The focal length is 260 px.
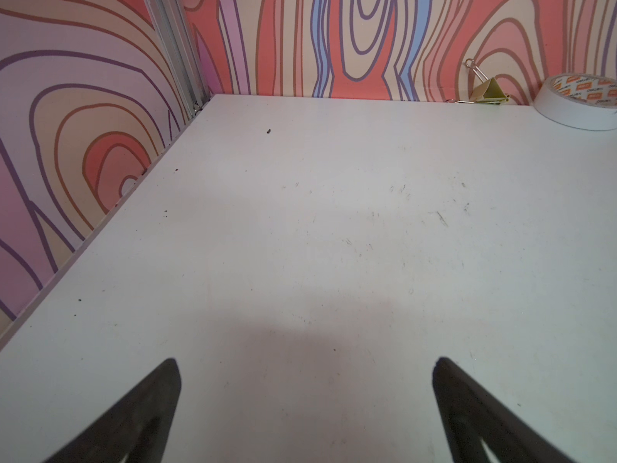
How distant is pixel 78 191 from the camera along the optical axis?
0.280 meters

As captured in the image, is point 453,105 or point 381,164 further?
point 453,105

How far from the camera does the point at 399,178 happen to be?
0.264m

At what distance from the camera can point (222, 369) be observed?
16.2 cm

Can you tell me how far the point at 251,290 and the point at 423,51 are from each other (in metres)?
0.374

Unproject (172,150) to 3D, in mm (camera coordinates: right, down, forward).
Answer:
(-166, -93, 313)

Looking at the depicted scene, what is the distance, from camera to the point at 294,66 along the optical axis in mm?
393

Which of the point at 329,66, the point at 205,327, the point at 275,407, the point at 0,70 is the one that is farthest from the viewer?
the point at 329,66

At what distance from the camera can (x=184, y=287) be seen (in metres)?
0.199

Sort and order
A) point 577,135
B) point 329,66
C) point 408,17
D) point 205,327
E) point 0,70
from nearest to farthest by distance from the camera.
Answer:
point 205,327
point 0,70
point 577,135
point 408,17
point 329,66

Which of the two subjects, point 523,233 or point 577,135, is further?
point 577,135

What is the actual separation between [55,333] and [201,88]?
1.247 ft

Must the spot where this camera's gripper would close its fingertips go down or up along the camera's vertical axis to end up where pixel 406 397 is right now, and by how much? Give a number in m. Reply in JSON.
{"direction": "down", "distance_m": 0.039}

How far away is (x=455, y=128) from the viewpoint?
31.7 centimetres

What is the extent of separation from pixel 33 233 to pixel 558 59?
24.70 inches

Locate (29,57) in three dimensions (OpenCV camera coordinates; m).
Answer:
(-0.250, -0.146, 0.226)

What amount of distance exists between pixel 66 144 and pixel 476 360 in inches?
15.70

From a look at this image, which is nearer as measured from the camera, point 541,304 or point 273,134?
point 541,304

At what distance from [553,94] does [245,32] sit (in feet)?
1.338

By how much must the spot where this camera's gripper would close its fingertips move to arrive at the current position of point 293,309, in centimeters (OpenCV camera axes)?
(-1.0, 0.2, 8.8)

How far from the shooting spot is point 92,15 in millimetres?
274

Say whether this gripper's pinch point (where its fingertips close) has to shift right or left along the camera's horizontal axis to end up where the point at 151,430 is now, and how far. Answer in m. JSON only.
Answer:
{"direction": "left", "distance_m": 0.049}

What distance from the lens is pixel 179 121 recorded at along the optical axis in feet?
1.386

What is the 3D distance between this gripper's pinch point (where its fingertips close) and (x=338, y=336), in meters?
0.079

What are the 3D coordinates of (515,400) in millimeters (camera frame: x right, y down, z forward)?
(115, 88, 146)

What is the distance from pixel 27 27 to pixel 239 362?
12.83 inches

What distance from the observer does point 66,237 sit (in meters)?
0.274
